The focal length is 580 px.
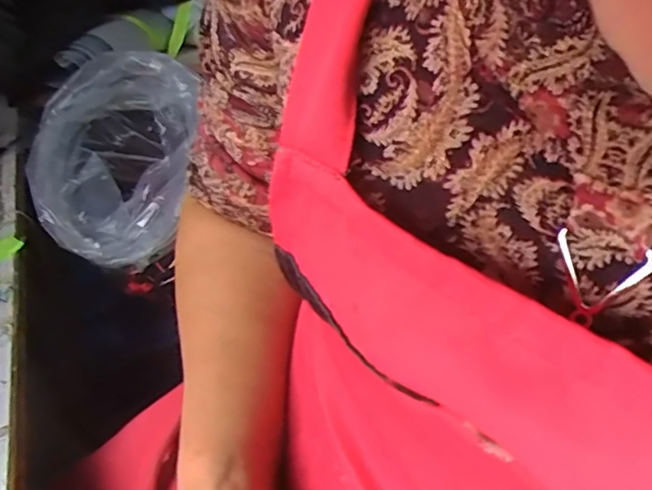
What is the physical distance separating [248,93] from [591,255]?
0.164 meters

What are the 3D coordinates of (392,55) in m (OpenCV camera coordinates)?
(0.021, -0.059, 0.182)

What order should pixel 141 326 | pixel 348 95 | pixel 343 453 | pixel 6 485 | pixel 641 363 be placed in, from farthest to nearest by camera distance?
1. pixel 141 326
2. pixel 6 485
3. pixel 343 453
4. pixel 348 95
5. pixel 641 363

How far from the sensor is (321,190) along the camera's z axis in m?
0.191

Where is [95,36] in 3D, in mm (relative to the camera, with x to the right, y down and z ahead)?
(-457, -413, 1154)

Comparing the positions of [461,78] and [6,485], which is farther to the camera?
[6,485]

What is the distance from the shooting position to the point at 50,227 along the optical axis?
0.670 meters

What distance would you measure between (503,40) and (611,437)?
106mm

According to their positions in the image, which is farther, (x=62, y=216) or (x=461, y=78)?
(x=62, y=216)

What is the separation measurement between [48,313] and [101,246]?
9.5 cm

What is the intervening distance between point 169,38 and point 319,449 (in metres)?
1.258

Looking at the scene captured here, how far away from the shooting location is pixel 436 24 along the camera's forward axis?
17.1 centimetres

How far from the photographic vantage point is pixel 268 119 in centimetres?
26.3

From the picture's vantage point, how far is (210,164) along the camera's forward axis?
1.108 ft

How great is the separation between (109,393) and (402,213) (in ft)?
2.125

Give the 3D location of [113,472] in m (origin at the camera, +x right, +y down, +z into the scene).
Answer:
(-0.152, 0.163, 0.418)

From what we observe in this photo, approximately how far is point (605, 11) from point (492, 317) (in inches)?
3.50

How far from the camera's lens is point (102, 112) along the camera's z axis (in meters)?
0.761

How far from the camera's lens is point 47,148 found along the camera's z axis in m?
0.689

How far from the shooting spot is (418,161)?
18.1 cm

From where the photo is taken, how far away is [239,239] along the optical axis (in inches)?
13.58

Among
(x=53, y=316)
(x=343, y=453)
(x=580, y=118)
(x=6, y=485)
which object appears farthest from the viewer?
(x=53, y=316)

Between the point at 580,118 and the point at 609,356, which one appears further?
the point at 580,118
